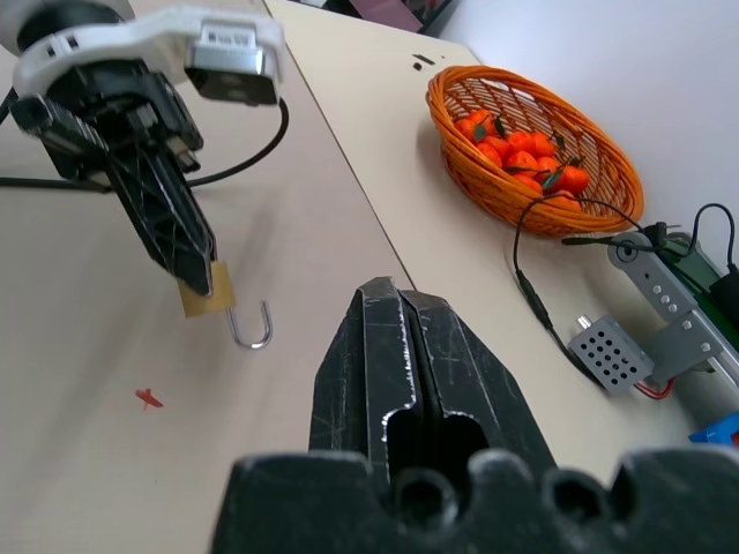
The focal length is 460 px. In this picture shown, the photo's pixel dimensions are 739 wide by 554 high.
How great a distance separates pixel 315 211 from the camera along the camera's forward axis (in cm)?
40.2

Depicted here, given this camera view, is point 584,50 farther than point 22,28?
Yes

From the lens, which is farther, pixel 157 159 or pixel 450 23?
pixel 450 23

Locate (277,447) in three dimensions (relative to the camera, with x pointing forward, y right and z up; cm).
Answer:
(26.9, -5.2, -10.1)

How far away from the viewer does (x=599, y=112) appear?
61.7 cm

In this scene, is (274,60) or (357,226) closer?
(274,60)

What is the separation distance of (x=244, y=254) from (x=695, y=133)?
1.770ft

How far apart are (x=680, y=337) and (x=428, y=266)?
0.238m

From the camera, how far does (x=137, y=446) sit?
0.239m

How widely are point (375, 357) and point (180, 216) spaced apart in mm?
173

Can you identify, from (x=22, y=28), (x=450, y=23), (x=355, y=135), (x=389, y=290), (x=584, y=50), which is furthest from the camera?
(x=450, y=23)

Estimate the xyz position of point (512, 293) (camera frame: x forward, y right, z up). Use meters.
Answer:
(0.440, 0.142, -0.016)

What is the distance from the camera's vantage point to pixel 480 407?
0.062 metres

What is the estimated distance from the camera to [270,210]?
0.381 meters

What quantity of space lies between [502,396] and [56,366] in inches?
10.37

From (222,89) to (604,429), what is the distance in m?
0.388

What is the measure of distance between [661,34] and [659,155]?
152mm

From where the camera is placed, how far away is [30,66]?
18.1 centimetres

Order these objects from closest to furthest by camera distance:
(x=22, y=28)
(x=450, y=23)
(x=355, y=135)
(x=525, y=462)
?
(x=525, y=462), (x=22, y=28), (x=355, y=135), (x=450, y=23)

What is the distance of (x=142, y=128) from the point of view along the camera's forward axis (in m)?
0.196

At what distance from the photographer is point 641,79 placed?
0.577 metres

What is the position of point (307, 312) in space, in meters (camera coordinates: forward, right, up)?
(0.335, -0.042, -0.026)

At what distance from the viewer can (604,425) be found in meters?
0.388
